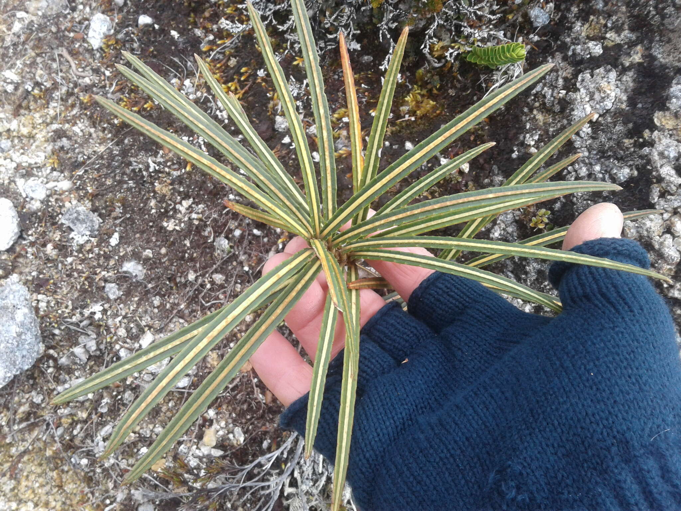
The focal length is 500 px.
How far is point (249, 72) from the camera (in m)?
0.278
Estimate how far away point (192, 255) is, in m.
0.279
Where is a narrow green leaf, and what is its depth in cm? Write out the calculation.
Position in the image: (498, 249)
Endpoints: (348, 244), (667, 279)
Size in pixels = √((667 − 348)² + (279 − 244)²) = 321 px
Real size ≈ 10.9 cm
Depth = focal length × real size ÷ size in pixels = 500 × 10.9 ÷ 321 = 17.0 cm
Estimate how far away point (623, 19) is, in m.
0.232
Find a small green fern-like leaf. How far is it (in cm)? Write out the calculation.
Position in the image: (497, 54)
Endpoints: (466, 57), (524, 52)
Size in pixels = √((524 − 466)² + (57 − 52)²) = 58 px
Real size ≈ 2.6 cm
Depth = focal length × real size ÷ size in pixels = 500 × 2.6 ÷ 58 = 22.4 cm
